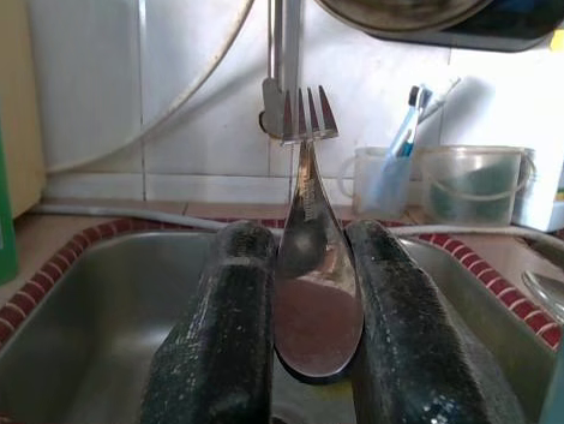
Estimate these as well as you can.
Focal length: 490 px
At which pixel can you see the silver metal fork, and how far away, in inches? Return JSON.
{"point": [305, 233], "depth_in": 4.1}
